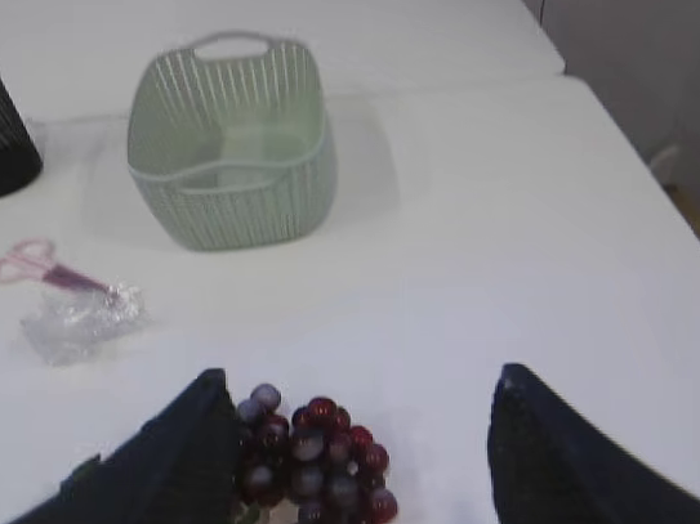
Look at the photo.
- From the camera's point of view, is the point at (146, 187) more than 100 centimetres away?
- no
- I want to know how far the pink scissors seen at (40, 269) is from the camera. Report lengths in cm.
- 52.4 centimetres
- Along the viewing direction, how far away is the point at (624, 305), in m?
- 0.464 metres
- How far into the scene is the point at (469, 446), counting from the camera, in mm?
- 394 millimetres
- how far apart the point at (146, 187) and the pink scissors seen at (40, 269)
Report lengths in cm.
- 13.2 centimetres
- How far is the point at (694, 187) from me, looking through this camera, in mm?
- 1454 millimetres
